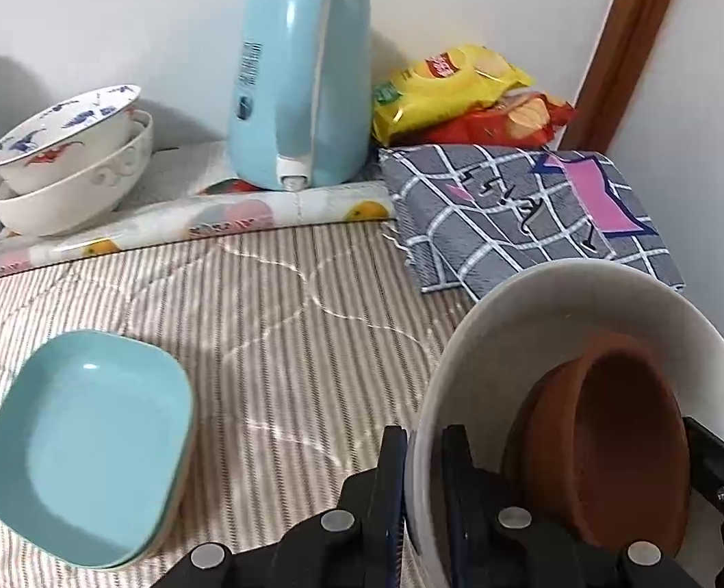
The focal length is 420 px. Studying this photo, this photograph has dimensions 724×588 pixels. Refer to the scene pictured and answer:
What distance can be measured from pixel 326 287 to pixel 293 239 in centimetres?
6.3

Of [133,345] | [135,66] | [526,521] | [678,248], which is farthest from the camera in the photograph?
[678,248]

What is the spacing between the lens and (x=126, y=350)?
0.786 ft

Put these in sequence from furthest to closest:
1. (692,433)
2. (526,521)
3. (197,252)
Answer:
(197,252) > (692,433) > (526,521)

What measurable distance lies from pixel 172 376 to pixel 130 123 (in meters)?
0.270

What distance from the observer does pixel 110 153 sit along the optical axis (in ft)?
1.074

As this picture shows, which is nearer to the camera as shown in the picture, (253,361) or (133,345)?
(133,345)

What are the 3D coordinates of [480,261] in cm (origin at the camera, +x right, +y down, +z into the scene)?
(8.2, -2.3, 28.3)

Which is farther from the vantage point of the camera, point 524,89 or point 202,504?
point 524,89

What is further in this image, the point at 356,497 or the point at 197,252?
the point at 197,252

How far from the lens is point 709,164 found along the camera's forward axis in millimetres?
368

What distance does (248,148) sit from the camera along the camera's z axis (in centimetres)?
36.8

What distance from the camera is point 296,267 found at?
0.343m

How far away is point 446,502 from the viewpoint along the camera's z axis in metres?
0.079

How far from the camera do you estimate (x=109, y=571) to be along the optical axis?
0.173 meters

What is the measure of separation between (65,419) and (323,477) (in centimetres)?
18.0

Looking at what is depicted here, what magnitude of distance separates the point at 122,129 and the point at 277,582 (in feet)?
1.319

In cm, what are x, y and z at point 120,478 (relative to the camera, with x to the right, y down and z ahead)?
(-14.9, 10.4, 20.5)

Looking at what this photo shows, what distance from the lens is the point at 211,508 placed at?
0.693ft

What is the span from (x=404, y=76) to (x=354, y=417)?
1.223ft

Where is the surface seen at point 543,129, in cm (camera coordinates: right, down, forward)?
(16.7, -16.1, 35.4)

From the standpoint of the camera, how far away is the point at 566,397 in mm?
84

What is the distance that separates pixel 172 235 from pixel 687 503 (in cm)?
38.3
